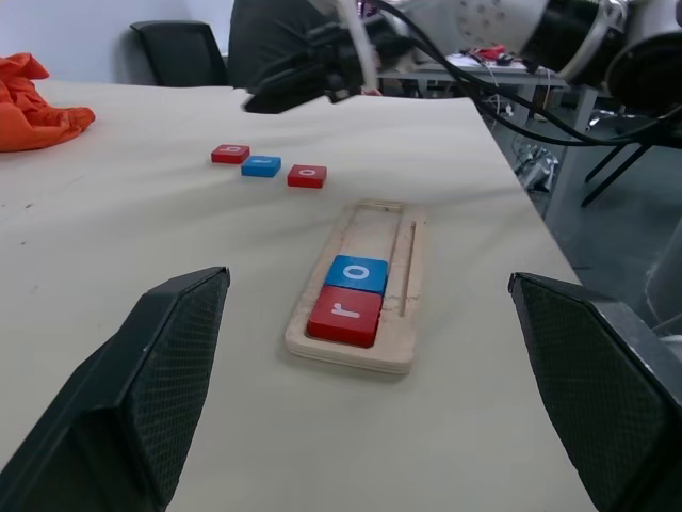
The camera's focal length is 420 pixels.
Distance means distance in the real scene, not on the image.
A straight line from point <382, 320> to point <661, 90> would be 26cm long.
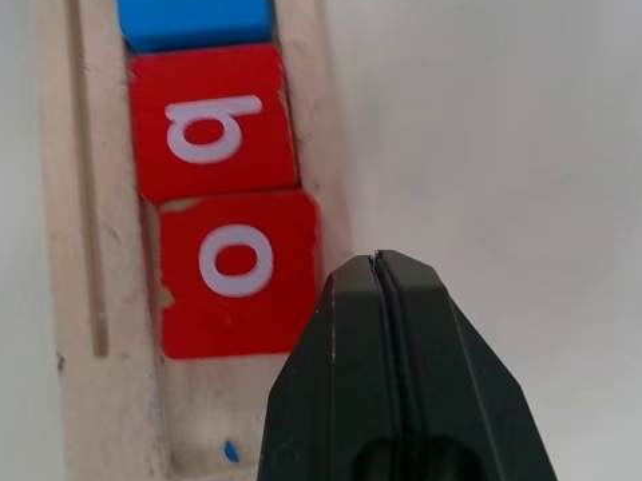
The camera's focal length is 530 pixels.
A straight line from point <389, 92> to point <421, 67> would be 1cm long.
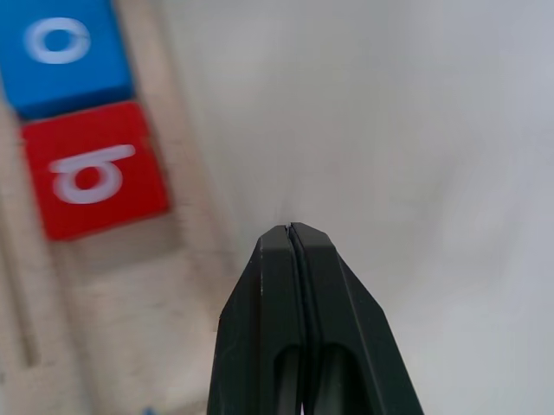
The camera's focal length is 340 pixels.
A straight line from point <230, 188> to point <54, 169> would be 5cm long.
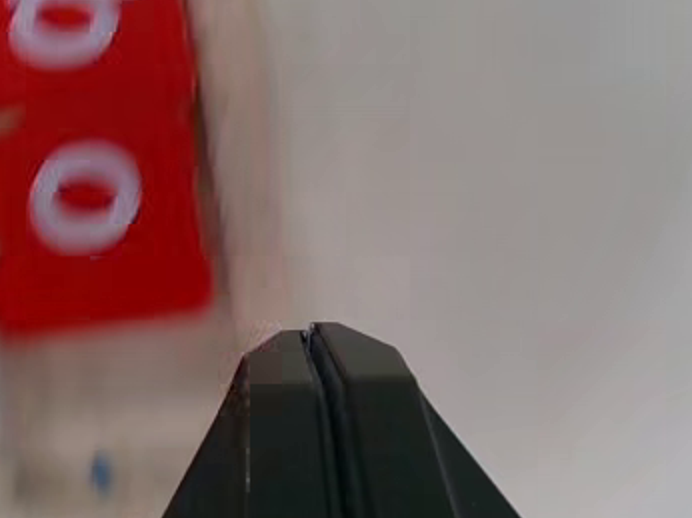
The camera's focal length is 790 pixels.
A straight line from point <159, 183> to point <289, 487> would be 5cm long.
